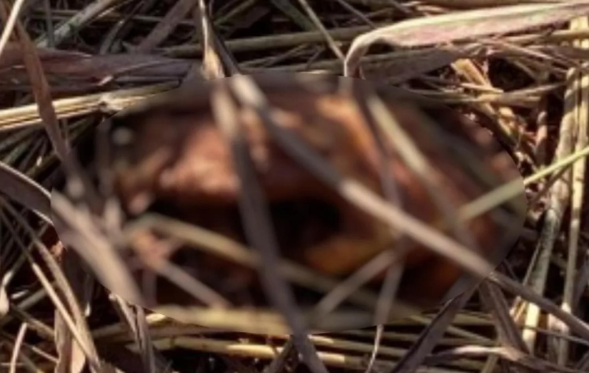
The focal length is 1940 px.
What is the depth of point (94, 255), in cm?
41.0
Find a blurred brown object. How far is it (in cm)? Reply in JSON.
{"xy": [299, 201], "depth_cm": 39.4}
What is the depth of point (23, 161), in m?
0.45
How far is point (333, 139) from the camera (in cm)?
39.6
